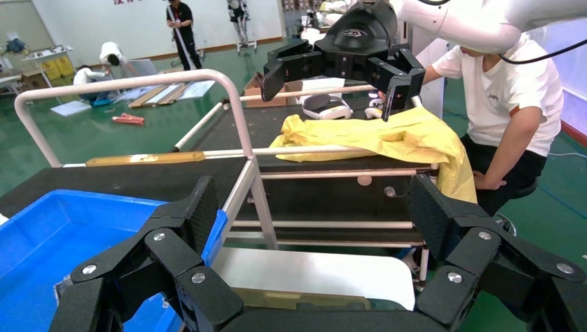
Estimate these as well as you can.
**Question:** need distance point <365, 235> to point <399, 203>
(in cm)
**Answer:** 25.2 cm.

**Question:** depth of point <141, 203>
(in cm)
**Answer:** 53.0 cm.

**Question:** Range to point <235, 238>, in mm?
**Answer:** 1350 mm.

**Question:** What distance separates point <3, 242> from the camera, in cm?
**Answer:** 50.9 cm.

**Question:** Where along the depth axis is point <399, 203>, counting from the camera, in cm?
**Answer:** 151.2 cm.

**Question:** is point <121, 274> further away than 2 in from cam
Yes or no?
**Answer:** Yes.

